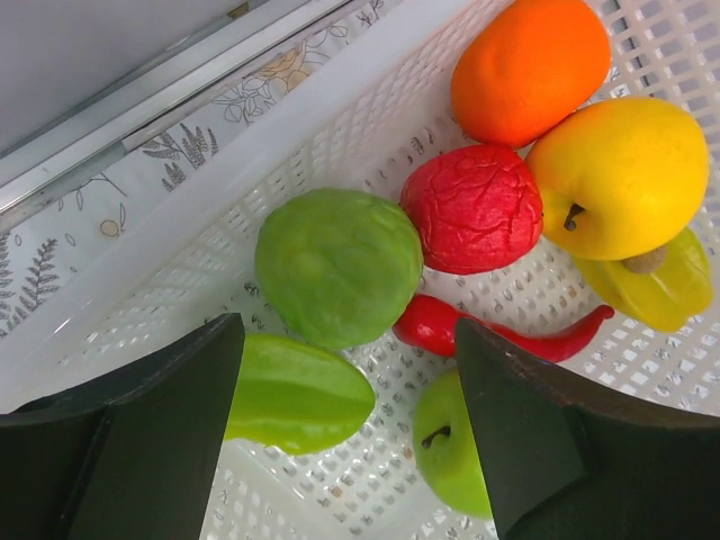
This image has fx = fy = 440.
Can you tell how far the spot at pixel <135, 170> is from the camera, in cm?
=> about 22.2 cm
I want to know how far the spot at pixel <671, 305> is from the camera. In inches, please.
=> about 9.8 in
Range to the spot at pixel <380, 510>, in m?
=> about 0.286 m
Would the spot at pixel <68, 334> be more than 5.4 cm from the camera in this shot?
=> yep
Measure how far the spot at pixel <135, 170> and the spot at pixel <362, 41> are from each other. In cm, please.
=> about 14.2 cm
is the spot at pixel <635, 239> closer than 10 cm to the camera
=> nope
